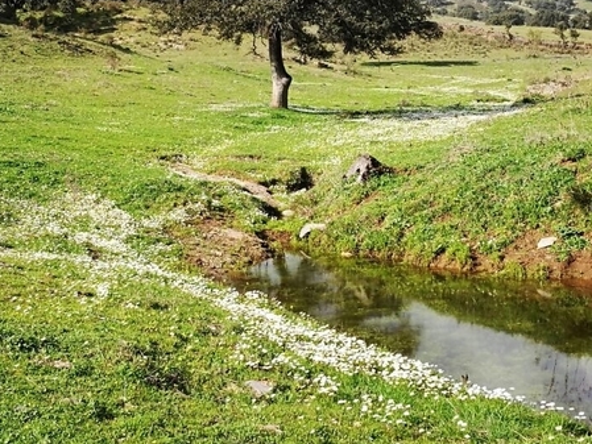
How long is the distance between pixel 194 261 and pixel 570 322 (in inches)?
425

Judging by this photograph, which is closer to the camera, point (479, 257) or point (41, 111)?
point (479, 257)

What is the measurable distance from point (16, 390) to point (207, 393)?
304 cm

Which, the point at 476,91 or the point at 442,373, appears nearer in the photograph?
the point at 442,373

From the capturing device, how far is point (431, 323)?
1777cm

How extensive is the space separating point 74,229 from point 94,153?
35.1 ft

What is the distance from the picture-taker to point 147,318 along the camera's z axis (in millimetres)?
14938

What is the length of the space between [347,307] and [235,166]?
47.1ft

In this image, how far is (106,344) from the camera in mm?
12780

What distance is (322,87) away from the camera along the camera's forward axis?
6494 cm

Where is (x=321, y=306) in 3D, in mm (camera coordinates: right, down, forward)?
(665, 2290, 18834)

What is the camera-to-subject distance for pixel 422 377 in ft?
44.8

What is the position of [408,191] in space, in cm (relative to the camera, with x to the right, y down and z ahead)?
(404, -111, 2518)

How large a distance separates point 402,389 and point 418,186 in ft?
44.8

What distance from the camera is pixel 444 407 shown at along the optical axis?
39.6ft

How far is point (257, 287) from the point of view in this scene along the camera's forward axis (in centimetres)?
2013

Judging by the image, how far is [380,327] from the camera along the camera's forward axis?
17303 mm

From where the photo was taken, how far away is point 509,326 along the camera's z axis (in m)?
17.5

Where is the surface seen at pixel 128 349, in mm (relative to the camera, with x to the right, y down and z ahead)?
(-3087, 2348, 12623)

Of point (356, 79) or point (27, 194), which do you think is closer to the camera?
point (27, 194)

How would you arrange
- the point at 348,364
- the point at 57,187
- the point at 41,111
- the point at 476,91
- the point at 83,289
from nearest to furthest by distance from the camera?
the point at 348,364 → the point at 83,289 → the point at 57,187 → the point at 41,111 → the point at 476,91

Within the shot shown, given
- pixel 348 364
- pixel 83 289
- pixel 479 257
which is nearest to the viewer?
pixel 348 364

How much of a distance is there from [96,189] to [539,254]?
1650 centimetres
